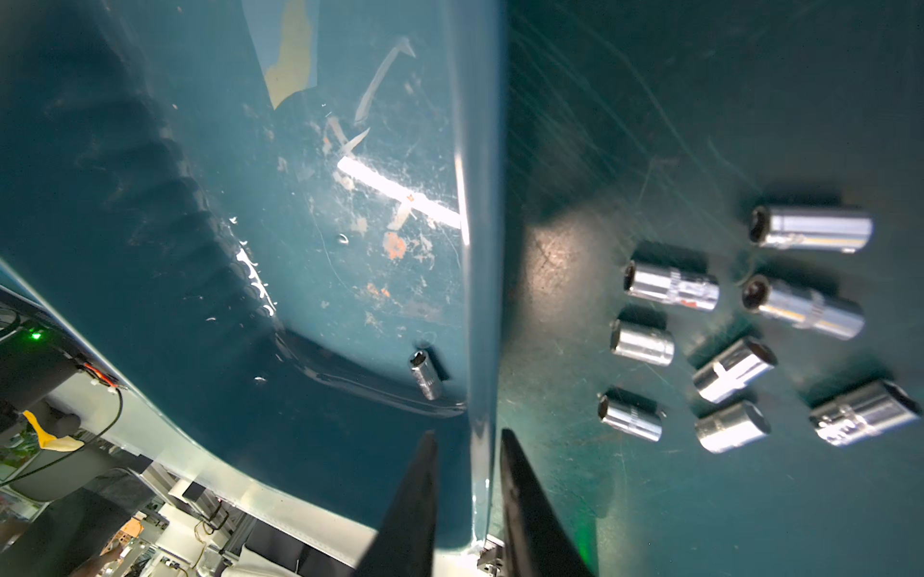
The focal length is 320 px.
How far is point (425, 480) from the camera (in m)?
0.075
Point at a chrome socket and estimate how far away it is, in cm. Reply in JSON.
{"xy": [803, 307], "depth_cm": 9.6}
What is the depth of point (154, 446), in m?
0.577
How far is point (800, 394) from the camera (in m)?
0.124
